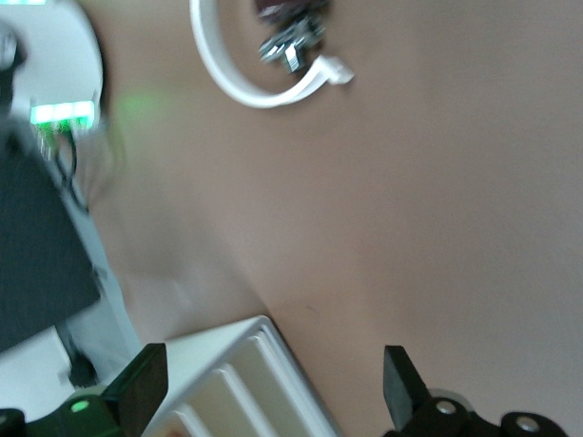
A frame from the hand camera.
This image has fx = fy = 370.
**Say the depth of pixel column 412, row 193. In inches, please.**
It's about 12.6 in away.

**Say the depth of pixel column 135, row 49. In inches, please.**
It's about 18.2 in away.

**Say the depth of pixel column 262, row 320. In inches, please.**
It's about 19.2 in away.

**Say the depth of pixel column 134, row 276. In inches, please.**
It's about 27.6 in away.

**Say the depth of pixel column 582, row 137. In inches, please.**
It's about 9.3 in away.

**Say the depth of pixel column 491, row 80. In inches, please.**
It's about 10.0 in away.

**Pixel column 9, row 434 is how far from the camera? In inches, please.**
Around 3.7 in.

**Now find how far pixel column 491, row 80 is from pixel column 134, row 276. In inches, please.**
It comes to 25.9 in.

